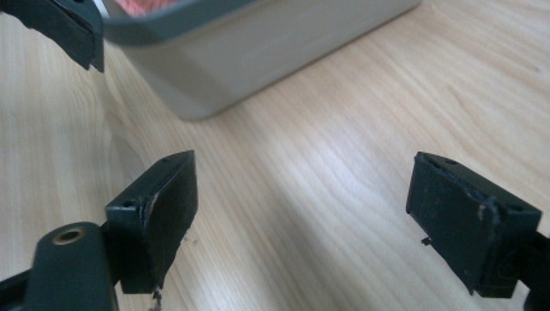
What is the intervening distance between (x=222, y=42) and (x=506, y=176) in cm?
18.1

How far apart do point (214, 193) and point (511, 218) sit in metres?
0.148

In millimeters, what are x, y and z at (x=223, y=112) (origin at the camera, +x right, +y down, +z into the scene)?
(-38, -32, 212)

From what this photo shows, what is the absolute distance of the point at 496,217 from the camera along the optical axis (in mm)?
64

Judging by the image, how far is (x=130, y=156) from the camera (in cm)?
20.2

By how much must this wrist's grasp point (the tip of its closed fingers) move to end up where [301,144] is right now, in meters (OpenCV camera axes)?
(0.009, -0.014, 0.077)

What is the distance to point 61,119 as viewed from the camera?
0.751 feet

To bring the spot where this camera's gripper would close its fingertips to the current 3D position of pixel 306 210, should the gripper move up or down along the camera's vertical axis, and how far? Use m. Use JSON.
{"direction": "down", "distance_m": 0.026}

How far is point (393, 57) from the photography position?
0.723ft

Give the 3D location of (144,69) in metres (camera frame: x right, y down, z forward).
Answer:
(-0.075, -0.050, 0.162)

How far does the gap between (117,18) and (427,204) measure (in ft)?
0.501

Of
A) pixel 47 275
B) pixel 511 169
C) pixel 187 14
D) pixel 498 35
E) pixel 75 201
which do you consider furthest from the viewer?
pixel 498 35

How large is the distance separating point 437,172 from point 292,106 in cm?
13.5

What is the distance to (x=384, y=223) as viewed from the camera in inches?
6.17

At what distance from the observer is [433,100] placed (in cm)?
19.5

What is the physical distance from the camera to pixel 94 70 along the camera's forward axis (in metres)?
0.256

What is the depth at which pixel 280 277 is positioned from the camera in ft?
0.489

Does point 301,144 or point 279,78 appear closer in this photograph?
point 301,144

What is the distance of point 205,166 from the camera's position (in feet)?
0.622

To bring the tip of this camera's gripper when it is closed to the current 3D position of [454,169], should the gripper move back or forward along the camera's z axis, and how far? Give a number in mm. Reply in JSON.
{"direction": "back", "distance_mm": 31}

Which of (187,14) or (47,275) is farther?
(187,14)

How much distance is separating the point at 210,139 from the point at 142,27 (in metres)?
0.086

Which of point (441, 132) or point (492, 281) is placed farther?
point (441, 132)

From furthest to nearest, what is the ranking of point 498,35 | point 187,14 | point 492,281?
point 498,35 → point 187,14 → point 492,281

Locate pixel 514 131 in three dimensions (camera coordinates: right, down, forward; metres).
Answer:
(0.151, -0.015, 0.176)

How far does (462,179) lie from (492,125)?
0.139 meters

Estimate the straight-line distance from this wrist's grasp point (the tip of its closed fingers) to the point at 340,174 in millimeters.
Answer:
70
